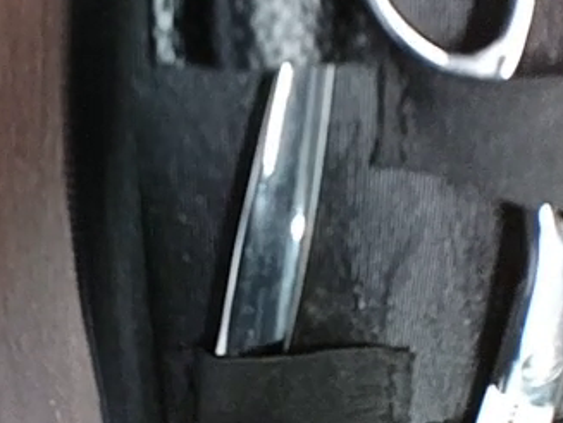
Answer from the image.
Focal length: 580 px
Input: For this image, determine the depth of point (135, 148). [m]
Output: 0.081 metres.
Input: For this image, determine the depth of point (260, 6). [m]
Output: 0.067 metres.
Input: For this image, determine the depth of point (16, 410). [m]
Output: 0.113 metres.
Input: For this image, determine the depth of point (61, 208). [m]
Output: 0.093 metres.
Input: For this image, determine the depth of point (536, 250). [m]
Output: 0.081 metres.
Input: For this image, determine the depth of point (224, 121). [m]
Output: 0.079 metres.
